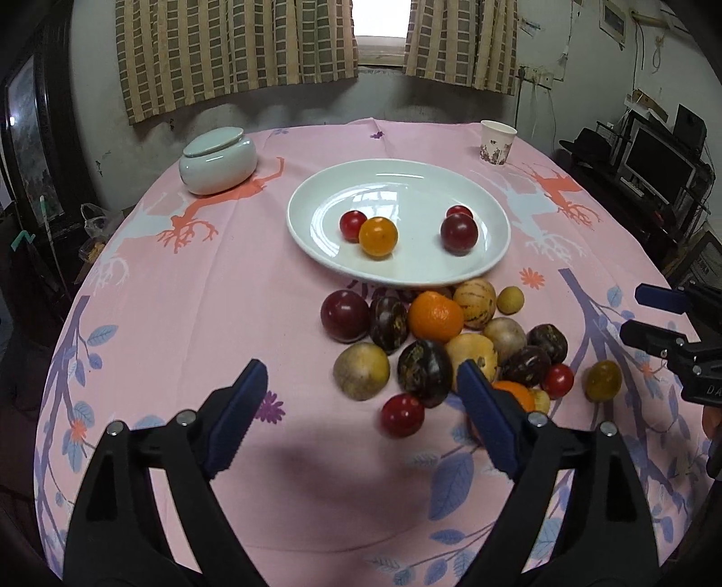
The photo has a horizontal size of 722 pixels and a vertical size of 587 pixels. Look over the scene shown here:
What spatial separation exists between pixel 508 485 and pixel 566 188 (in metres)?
0.522

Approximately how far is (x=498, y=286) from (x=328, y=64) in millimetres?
883

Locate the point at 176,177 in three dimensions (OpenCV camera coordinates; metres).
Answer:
(-0.371, -0.219, 0.436)

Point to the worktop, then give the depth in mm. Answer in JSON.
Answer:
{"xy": [181, 316], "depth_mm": 228}

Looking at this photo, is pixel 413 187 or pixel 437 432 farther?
pixel 413 187

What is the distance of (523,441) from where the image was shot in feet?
0.205

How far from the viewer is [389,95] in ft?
2.932

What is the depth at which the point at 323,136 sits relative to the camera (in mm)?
524

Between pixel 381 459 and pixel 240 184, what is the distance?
1.413ft

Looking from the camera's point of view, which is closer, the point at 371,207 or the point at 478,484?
the point at 478,484

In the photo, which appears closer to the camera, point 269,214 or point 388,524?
point 388,524

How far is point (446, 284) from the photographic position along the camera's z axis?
21.7 cm

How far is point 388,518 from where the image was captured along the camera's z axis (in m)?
0.131

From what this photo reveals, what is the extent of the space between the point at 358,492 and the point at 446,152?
0.545 metres

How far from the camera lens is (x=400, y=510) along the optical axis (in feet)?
0.441

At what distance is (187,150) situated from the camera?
341mm

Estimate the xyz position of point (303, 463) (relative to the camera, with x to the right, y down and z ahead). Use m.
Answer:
(-0.038, 0.119, 0.157)

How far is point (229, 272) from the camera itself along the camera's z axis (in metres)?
0.268

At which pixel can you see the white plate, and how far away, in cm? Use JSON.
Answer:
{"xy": [406, 181], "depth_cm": 37.7}
